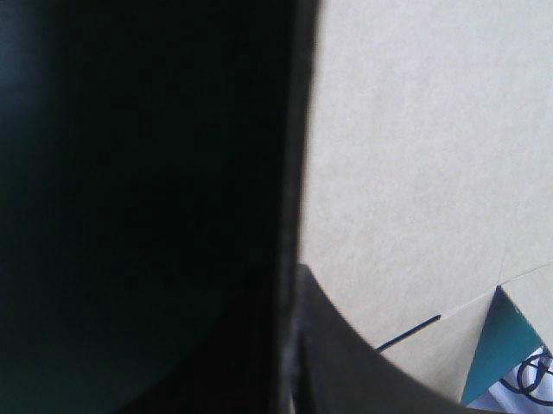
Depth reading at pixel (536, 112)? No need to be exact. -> roughly 24 cm
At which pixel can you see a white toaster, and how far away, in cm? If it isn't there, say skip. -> skip
